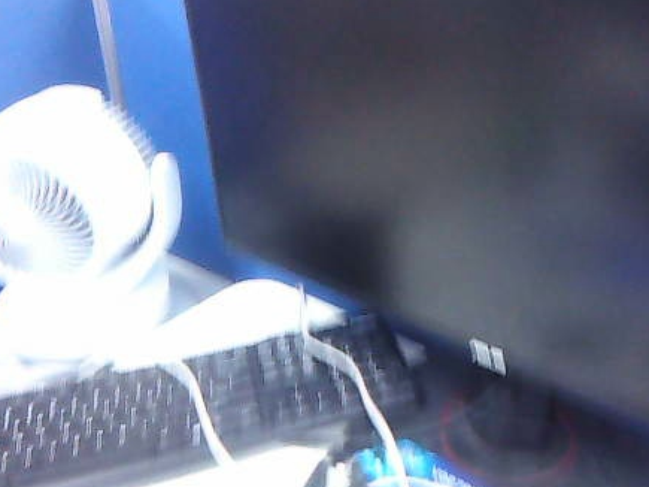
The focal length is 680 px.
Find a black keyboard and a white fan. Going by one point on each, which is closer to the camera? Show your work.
Black keyboard: at (67, 441), depth ≈ 61.0 cm
White fan: at (60, 202), depth ≈ 77.8 cm
Depths: 61.0 < 77.8
Closer to the camera: black keyboard
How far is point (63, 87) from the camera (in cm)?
88.0
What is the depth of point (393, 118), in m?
0.502
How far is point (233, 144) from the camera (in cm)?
62.6
